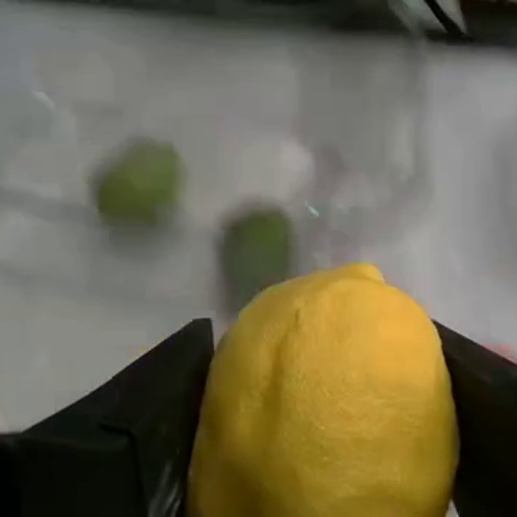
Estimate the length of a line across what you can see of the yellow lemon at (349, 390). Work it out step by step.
Physical span ≈ 4.2 cm
Endpoints: (206, 390), (451, 390)
Apparent span = 451 - 206 = 245 px
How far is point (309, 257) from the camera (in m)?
0.294
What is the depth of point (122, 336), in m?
0.256
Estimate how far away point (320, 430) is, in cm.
6.9
